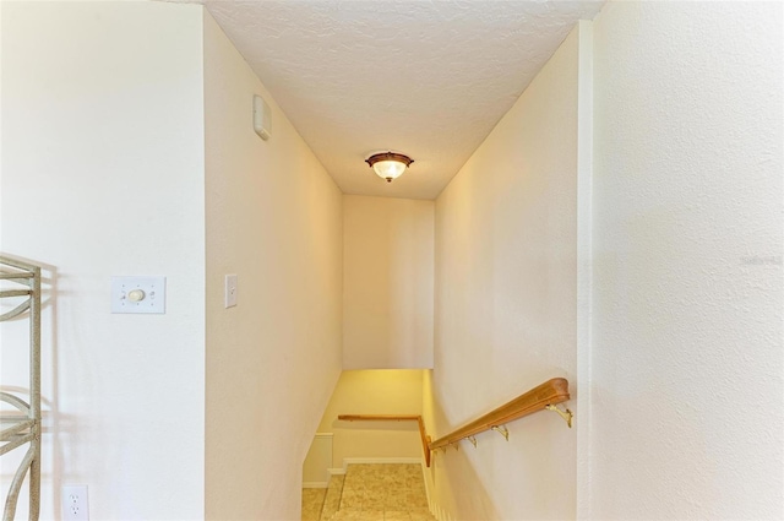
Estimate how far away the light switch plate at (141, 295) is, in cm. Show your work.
Opposite edges: (111, 295), (165, 295)
Actual span ~ 15.4 cm
Span in pixels = 165 - 111 = 54 px
Focal length ~ 320 px
Depth = focal length * actual span / span in pixels = 320 * 15.4 / 54 = 91.3 cm
